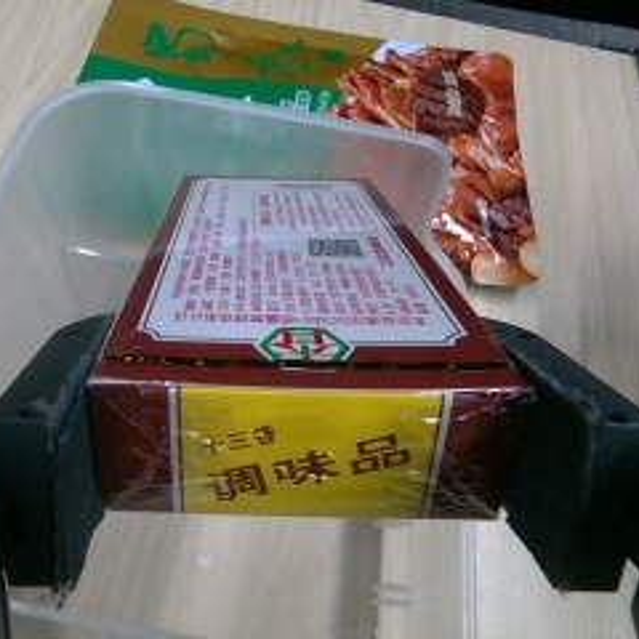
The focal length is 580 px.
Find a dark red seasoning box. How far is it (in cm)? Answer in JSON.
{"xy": [307, 390], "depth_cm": 7.4}
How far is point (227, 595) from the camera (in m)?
0.19
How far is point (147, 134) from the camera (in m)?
0.18
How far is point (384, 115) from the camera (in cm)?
29.4
